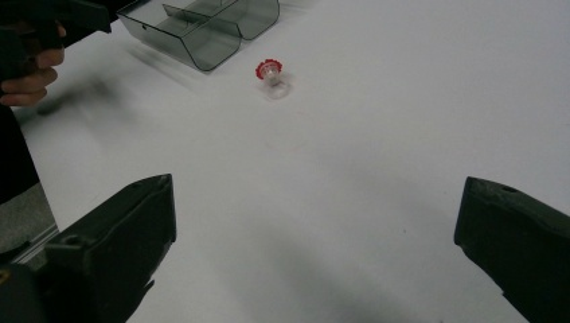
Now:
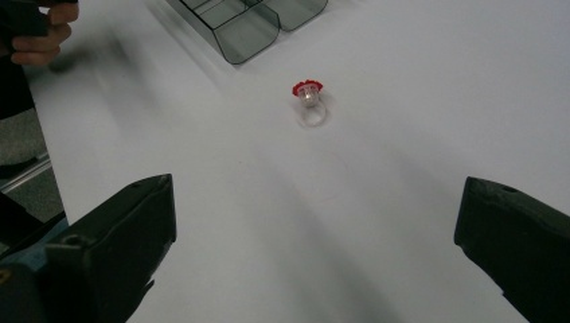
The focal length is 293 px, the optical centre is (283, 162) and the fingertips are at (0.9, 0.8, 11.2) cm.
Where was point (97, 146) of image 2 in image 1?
[83, 160]
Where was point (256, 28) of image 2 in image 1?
[221, 44]
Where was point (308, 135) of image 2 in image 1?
[275, 107]
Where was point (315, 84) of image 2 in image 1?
[274, 62]
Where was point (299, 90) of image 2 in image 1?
[261, 71]
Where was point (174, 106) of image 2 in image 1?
[152, 115]
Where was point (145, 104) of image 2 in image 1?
[126, 120]
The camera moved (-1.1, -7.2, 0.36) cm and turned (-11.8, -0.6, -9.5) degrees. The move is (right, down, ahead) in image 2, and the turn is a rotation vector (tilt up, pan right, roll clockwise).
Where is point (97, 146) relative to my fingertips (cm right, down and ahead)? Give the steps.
Match in image 1: (83, 160)
Lens distortion: small
Without the rotation = (83, 160) rotated by (11.8, 0.6, 9.5) degrees = (89, 65)
Disparity in y = 65 - 146 = -81 px
Pixels from centre = 65 - 162 = -97 px
Depth = (focal length * move down - pixels from centre * move ahead) / disparity = (293 * (-7.2) - (-97) * 0.36) / (-81) = (-2109.6 - (-34.92)) / (-81) = -2074.68 / (-81) = 25.6 cm
Right of the camera ≈ -16.4 cm
Down from the camera ≈ -1.5 cm
From the fingertips = (right, down, depth) - fingertips = (-16.4, -1.5, 25.6) - (0.9, 0.8, 11.2) = (-17.3, -2.3, 14.4) cm
Between the fingers? no
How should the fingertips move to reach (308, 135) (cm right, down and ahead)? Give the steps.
Match in image 1: (275, 107)
Lens distortion: small
Without the rotation = (275, 107) rotated by (11.8, 0.6, 9.5) degrees = (293, 41)
Disparity in y = 41 - 135 = -94 px
Pixels from centre = 41 - 162 = -121 px
Depth = (focal length * move down - pixels from centre * move ahead) / disparity = (293 * (-7.2) - (-121) * 0.36) / (-94) = (-2109.6 - (-43.56)) / (-94) = -2066.04 / (-94) = 22.0 cm
Right of the camera = (x - centre x) * depth / focal length = (308 - 283) * 22.0 / 293 = 1.9 cm
Down from the camera = (y - centre y) * depth / focal length = (135 - 162) * 22.0 / 293 = -2.0 cm
From the fingertips = (right, down, depth) - fingertips = (1.9, -2.0, 22.0) - (0.9, 0.8, 11.2) = (1.0, -2.8, 10.8) cm
Between the fingers? no
